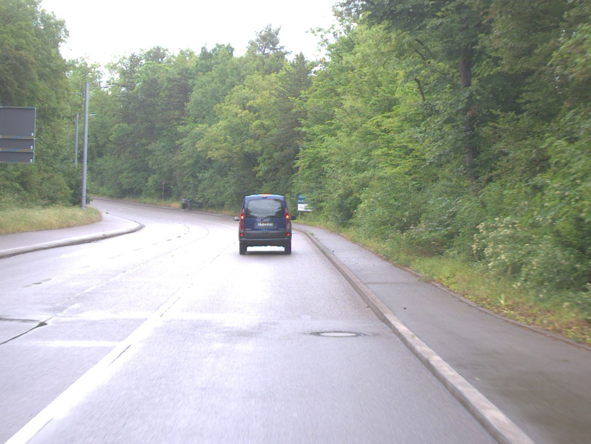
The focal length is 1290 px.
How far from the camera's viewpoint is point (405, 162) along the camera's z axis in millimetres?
48486

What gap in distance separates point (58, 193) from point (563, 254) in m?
56.7

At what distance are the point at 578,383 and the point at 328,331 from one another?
5823mm

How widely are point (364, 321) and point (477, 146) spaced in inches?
519

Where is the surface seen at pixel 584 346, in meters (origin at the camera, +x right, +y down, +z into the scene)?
(3.08, 1.32, 13.86)

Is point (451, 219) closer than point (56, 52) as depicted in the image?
Yes

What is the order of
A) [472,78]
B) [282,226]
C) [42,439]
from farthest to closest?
[282,226] > [472,78] > [42,439]

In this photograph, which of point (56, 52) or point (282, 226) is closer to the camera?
point (282, 226)

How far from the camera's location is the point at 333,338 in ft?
52.5

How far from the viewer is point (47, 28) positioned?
259ft

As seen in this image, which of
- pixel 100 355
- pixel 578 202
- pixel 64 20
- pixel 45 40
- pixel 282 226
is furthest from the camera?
pixel 64 20

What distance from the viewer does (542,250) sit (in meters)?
17.9

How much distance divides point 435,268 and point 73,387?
54.5 feet

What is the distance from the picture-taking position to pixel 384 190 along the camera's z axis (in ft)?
168

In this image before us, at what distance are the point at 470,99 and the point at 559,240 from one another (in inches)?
493

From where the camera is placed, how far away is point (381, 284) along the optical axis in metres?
24.5

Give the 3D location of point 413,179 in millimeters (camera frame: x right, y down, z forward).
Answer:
(4219, -1511, 46126)

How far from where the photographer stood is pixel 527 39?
23.2 m

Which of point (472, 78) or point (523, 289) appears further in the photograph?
point (472, 78)

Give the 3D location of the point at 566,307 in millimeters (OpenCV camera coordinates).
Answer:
(3538, 1104, 16911)

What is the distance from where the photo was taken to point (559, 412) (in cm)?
941

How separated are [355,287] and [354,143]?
44095 mm

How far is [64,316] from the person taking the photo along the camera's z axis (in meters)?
18.3
